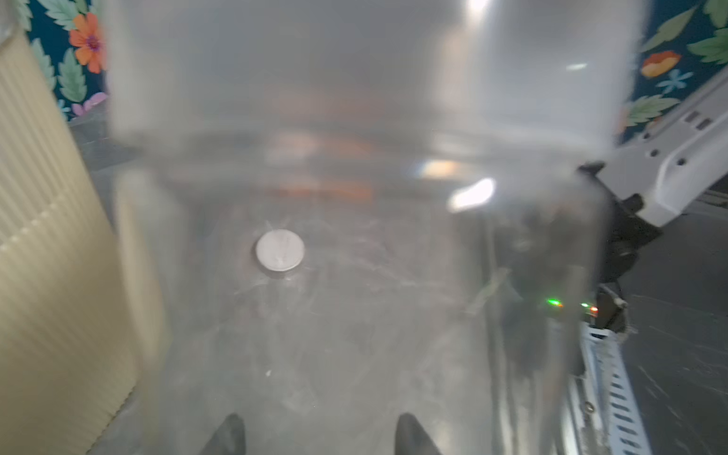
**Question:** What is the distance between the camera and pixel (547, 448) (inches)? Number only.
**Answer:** 12.3

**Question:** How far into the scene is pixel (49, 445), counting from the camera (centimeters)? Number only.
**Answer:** 20.5

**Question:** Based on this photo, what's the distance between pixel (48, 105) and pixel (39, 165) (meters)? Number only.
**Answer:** 0.031

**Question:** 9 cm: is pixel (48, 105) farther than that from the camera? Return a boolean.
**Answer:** true

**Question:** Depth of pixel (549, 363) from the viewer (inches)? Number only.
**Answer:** 14.4

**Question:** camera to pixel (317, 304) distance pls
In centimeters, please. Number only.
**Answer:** 34.6

